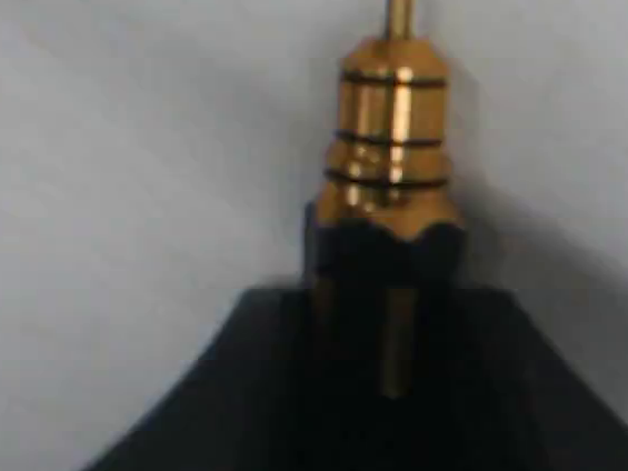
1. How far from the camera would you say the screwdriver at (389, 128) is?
4.0 in.
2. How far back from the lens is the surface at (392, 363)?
4.1 in.
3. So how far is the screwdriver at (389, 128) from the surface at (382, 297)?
0.7 in.
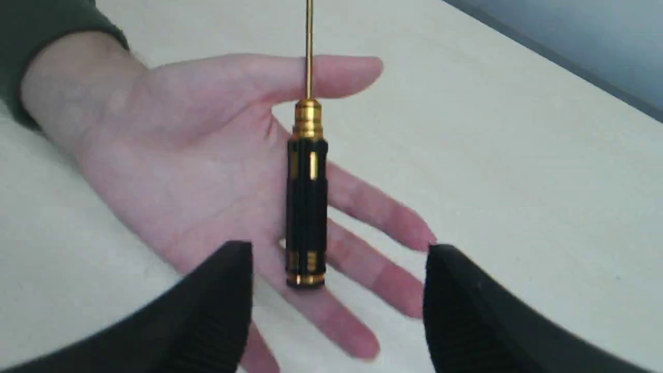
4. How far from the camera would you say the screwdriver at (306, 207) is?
7.4 in.
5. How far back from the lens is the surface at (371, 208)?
8.2 in.
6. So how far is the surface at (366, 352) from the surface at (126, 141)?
5.3 in.
